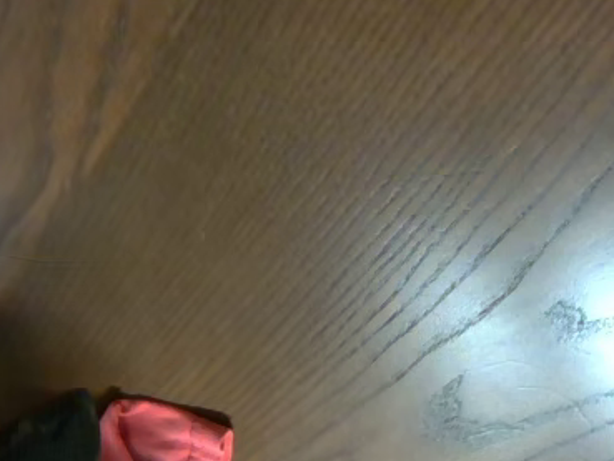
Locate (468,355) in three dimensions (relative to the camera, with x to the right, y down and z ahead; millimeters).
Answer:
(70, 54, 227)

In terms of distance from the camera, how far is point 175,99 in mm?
220

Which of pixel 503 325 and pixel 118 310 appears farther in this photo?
pixel 118 310

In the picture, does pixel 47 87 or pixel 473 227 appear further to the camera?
pixel 47 87

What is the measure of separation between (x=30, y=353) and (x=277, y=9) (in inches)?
8.88

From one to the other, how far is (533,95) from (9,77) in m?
0.211

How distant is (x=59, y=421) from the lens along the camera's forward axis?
0.288 ft

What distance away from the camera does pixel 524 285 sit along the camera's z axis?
0.681 feet

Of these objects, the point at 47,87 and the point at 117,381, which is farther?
the point at 117,381

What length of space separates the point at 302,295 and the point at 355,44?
0.107m

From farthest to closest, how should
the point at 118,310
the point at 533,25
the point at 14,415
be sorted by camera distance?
the point at 14,415
the point at 118,310
the point at 533,25

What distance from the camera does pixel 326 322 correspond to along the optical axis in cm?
24.0

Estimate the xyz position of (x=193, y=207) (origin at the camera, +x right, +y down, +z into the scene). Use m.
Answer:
(-0.047, -0.010, 0.236)

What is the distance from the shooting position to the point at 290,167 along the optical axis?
217 millimetres

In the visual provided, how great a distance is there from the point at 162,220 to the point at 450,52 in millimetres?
140

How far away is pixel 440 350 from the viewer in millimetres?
230

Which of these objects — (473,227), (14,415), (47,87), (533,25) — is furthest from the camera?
(14,415)

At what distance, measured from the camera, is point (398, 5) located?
0.598 ft

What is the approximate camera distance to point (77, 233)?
260 millimetres

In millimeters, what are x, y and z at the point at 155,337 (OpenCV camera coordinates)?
(-73, 52, 272)

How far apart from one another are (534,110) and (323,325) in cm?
12.6

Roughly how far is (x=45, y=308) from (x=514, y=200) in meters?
0.233

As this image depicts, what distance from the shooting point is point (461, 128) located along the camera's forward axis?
0.192 m
